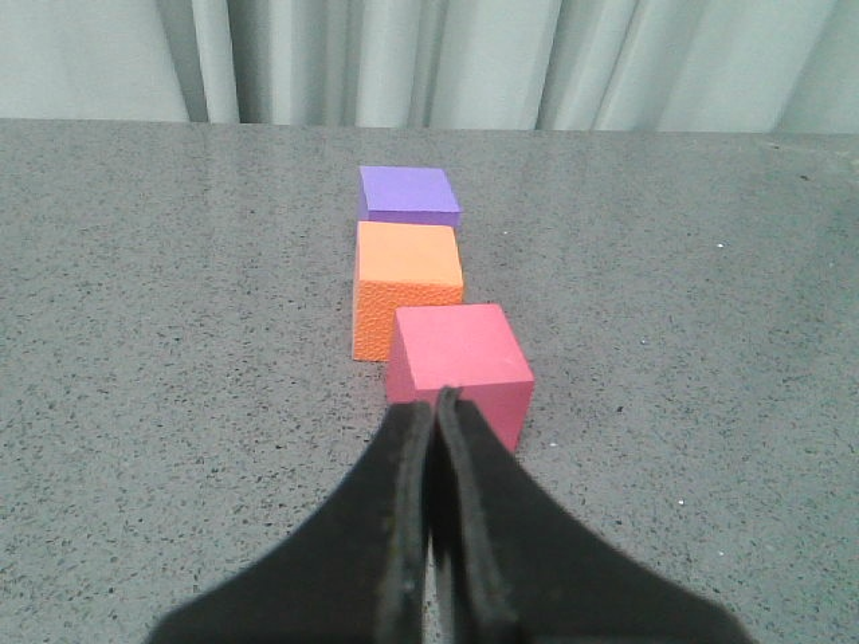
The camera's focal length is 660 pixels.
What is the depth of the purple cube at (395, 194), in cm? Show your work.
True size ≈ 6.3 cm
Edges: (361, 193), (455, 197)
Size in the image = sqrt((455 - 361)^2 + (197 - 193)^2) = 94 px
Depth = focal length * true size / size in the image = 660 * 6.3 / 94 = 44.2 cm
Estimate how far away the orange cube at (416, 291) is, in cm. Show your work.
True size ≈ 6.0 cm
Edges: (353, 291), (462, 291)
Size in the image = 462 - 353 = 109 px
Depth = focal length * true size / size in the image = 660 * 6.0 / 109 = 36.3 cm
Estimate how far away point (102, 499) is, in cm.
29.9
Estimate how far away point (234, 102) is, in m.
0.627
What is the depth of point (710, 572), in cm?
30.8
